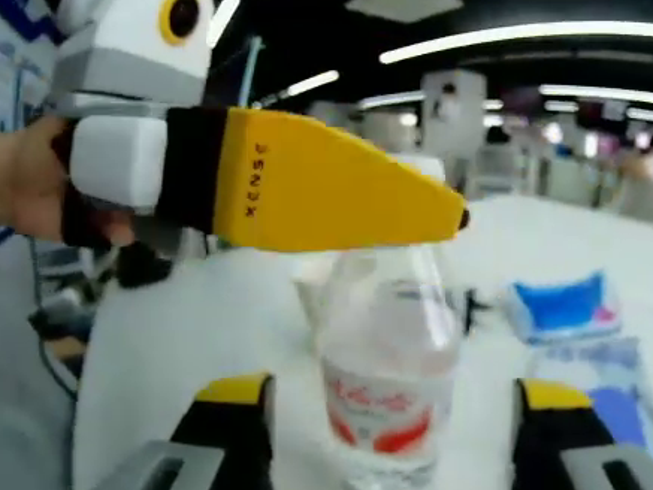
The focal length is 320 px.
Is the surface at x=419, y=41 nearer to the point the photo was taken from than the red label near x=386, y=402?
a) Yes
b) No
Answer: b
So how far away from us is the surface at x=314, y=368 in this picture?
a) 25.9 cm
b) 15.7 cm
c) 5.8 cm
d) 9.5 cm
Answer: a
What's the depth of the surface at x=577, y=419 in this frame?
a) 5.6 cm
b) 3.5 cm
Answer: a
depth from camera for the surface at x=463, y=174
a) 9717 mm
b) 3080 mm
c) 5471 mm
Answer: b
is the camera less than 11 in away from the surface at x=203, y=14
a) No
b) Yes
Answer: b
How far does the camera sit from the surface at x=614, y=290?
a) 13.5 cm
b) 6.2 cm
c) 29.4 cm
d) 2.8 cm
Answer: c
